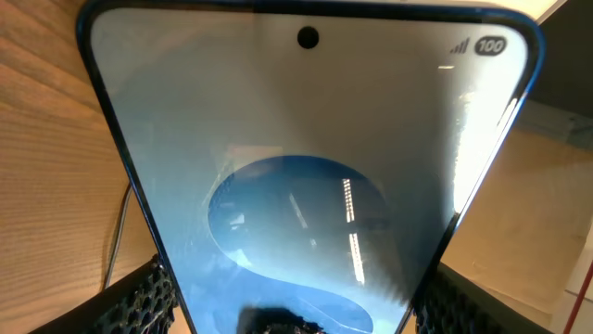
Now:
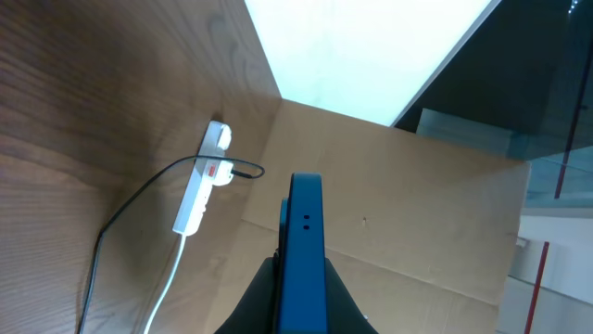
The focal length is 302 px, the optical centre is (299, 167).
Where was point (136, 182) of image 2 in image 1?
hidden
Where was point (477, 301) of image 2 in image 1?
[527, 306]
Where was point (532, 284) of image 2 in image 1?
[576, 295]
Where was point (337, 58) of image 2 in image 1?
hidden
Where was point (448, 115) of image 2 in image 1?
hidden
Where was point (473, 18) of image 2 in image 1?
out of view
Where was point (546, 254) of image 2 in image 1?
out of view
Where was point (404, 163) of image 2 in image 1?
hidden
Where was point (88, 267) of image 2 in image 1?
[114, 221]
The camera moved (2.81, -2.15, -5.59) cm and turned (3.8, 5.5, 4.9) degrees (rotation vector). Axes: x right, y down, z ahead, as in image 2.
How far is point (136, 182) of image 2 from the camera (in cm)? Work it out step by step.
Match in image 1: hidden, so can't triangulate
Depth by eye: about 38.2 cm
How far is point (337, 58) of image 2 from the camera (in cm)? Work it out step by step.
Match in image 1: hidden, so can't triangulate
Depth by eye: about 62.9 cm
